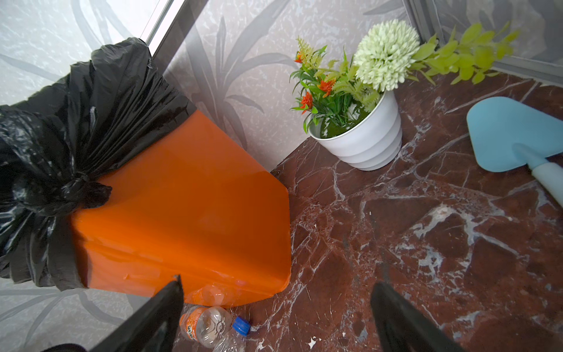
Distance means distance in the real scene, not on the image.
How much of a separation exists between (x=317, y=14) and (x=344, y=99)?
231 millimetres

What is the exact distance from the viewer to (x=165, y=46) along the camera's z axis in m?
0.404

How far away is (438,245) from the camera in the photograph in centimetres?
23.3

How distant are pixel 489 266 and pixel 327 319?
19.4 cm

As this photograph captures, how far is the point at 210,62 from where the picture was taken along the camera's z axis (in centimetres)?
43.3

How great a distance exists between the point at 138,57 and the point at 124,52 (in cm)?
2.2

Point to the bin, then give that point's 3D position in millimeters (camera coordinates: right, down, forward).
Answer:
(182, 213), at (-113, 42, 245)

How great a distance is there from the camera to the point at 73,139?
6.77 inches

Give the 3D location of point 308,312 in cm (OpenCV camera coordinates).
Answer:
(5.3, 19.4, 30.3)

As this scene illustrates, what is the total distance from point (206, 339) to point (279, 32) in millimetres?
583

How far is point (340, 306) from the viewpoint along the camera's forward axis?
0.277 m

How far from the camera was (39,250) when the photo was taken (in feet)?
0.595

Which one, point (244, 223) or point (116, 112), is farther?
point (244, 223)

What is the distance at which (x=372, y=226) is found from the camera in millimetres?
299

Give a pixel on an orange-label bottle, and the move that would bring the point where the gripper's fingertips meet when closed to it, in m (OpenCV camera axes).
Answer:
(204, 324), offset (-0.132, 0.213, 0.284)

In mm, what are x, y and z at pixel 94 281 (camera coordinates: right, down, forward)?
(-250, 136, 276)

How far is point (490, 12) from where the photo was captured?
1.012 feet

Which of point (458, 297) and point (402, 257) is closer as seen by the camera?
point (458, 297)

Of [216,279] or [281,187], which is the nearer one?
[216,279]
